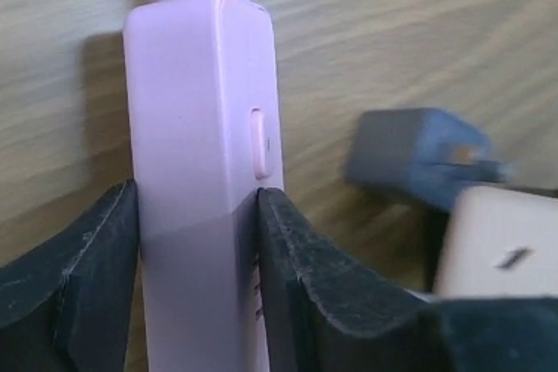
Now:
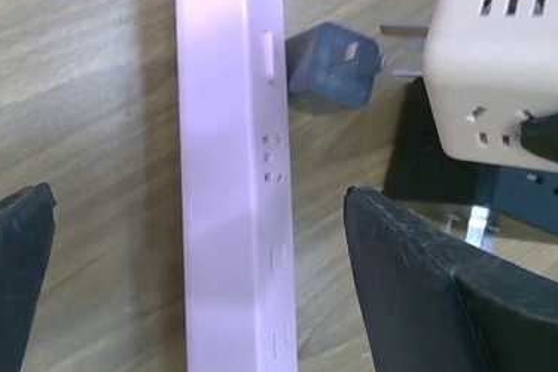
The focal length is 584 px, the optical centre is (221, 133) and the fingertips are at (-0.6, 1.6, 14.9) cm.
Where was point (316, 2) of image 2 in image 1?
[409, 66]
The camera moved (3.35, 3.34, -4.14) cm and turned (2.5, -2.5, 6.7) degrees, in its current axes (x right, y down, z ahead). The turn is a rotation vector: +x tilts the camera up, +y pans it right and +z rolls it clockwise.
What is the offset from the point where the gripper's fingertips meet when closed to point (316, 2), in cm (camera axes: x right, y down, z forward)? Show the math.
Match in image 1: (409, 66)
Lens distortion: small
With the camera's turn undone = (409, 66) rotated by (-2.5, 2.5, -6.7) degrees = (429, 68)
Disparity in x = 429 - 316 = 113 px
Pixels from centre = 429 - 221 = 208 px
Depth = (focal length × move right - pixels from centre × move ahead) / disparity = (584 × 3.35 - 208 × (-4.14)) / 113 = (1956.4 - (-861.12)) / 113 = 2817.52 / 113 = 24.9 cm
Right of the camera = (x - centre x) × depth / focal length = (316 - 221) × 24.9 / 584 = 4.1 cm
Down from the camera = (y - centre y) × depth / focal length = (2 - 133) × 24.9 / 584 = -5.6 cm
Offset = (right, down, depth) - fingertips = (4.1, -5.6, 24.9) - (-0.6, 1.6, 14.9) = (4.7, -7.2, 10.0) cm
Is that point where the fingertips would close? no
